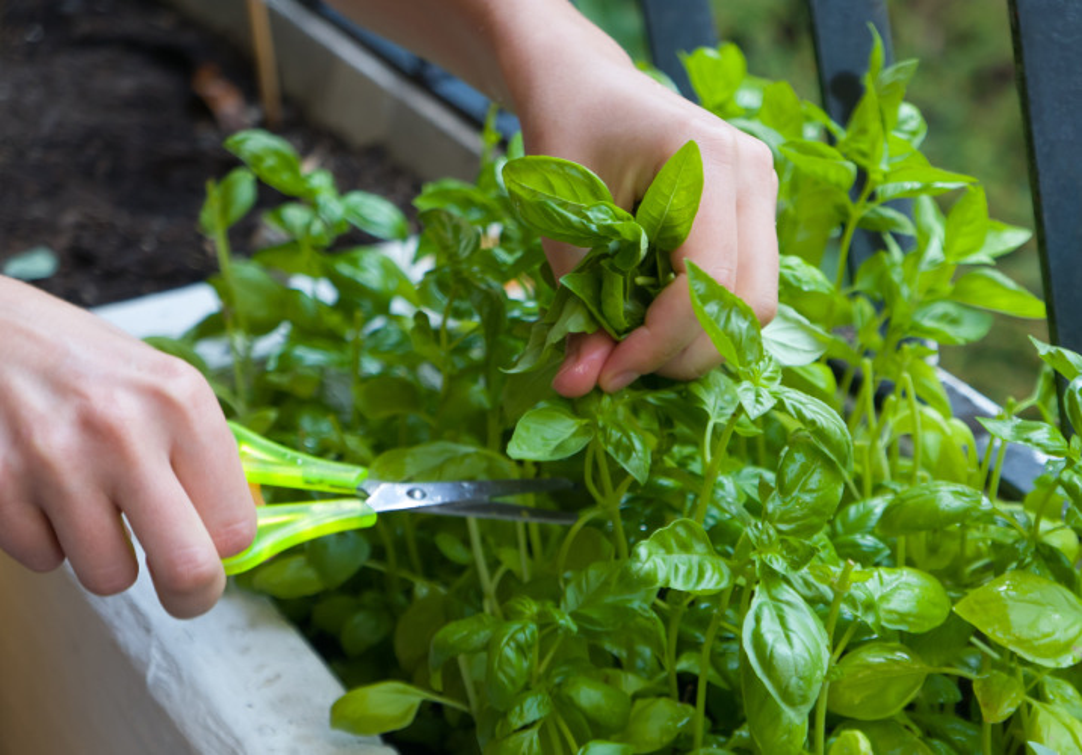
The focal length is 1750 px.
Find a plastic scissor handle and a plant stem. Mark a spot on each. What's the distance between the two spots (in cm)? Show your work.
Plastic scissor handle: pixel (298, 527), depth ≈ 55.9 cm
Plant stem: pixel (706, 672), depth ≈ 53.3 cm
Difference across the image ≈ 13.4 cm
Depth difference = 55.9 - 53.3 = 2.6 cm
Straight-line distance = √(difference across the image² + depth difference²) = √(13.4² + 2.6²) = 13.6 cm
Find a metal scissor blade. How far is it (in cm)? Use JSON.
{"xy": [457, 496], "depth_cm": 58.0}
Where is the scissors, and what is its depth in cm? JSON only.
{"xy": [361, 499], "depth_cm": 58.6}
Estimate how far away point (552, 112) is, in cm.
58.2
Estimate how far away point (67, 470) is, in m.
0.49
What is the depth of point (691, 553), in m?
0.50
